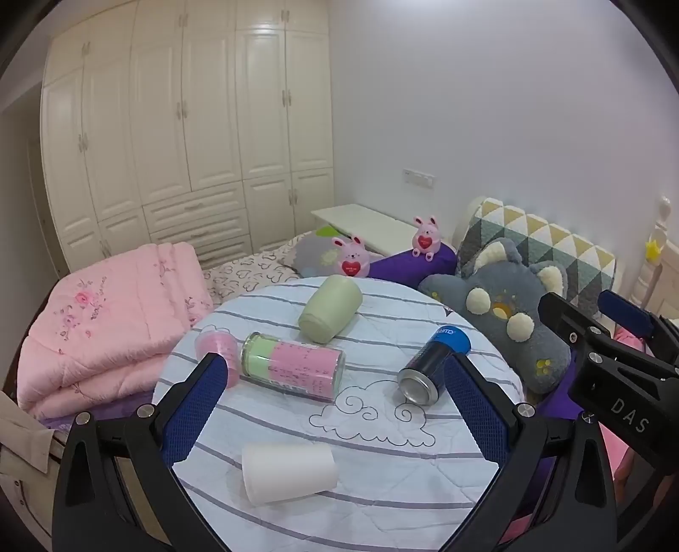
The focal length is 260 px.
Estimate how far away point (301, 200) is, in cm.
211.3
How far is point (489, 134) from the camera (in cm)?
91.2
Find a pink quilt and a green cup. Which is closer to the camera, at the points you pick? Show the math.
Pink quilt: pixel (110, 323), depth ≈ 66.7 cm
Green cup: pixel (331, 308), depth ≈ 41.1 cm
Comparison: 41.1 < 66.7
Answer: green cup
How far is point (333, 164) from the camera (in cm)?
210.1
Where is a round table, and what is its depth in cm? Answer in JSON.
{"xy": [382, 480], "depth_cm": 22.3}
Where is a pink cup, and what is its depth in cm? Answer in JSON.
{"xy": [222, 341], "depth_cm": 34.9}
